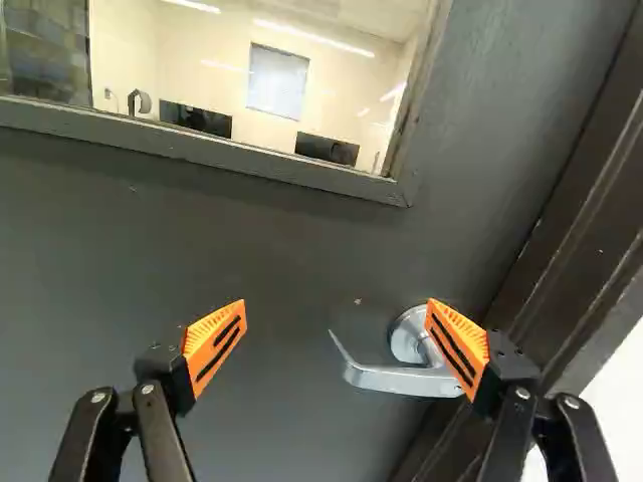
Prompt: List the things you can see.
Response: Door, lever handle, window, door frame, monitors, orange gripper fingers

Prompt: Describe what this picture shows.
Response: A gripper with two orange-tipped fingers is in front of a dark grey door with a silver lever handle and a window looking into a lit room.

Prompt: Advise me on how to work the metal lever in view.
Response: Grip or press the free end of the lever, away from its pivot, and turn it gently before moving the door.

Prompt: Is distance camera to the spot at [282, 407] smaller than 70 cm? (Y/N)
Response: Y

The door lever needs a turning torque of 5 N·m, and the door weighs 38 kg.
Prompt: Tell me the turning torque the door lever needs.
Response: The door lever needs a turning torque of 5 N·m.

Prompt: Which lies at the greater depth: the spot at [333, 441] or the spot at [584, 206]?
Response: spot at [333, 441]

